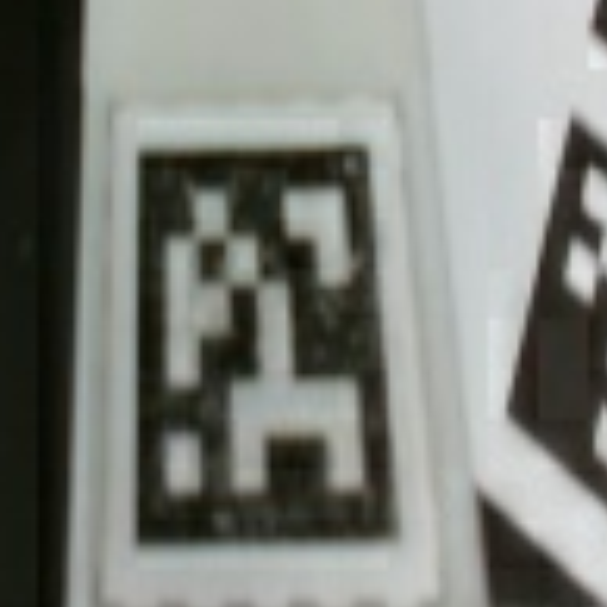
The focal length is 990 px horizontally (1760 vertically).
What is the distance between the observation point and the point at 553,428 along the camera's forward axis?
21.3 cm

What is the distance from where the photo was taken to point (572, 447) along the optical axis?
21.3 cm

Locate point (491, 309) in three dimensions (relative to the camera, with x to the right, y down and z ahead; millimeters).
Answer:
(40, 0, 217)

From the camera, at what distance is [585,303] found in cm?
22.2

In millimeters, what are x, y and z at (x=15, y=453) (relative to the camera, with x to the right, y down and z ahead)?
(-55, 16, 188)

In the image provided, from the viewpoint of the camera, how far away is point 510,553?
205mm

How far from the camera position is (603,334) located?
0.22 m

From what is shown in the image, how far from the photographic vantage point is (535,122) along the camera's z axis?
230 mm

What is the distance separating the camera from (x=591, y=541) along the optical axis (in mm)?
209

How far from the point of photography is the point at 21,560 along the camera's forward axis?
0.18 m

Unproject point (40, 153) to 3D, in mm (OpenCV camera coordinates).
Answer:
(-55, -18, 203)

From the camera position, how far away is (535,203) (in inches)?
8.85
